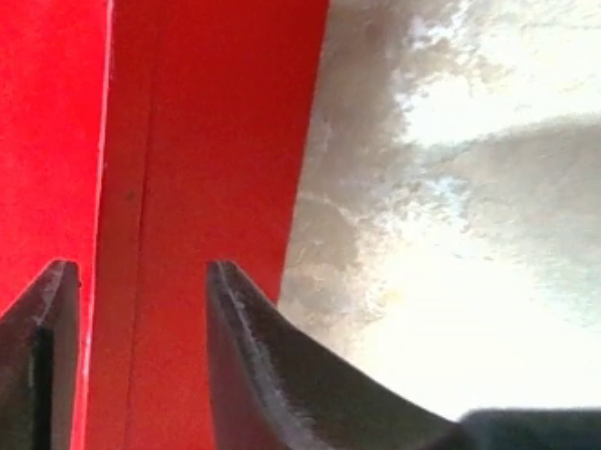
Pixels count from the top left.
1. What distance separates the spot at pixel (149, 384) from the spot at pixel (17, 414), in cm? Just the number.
10.2
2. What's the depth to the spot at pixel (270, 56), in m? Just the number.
0.170
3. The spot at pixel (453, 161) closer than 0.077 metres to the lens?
No.
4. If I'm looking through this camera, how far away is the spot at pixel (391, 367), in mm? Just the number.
199
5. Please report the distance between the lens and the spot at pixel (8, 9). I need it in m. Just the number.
0.147
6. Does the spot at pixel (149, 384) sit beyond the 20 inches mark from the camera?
No.
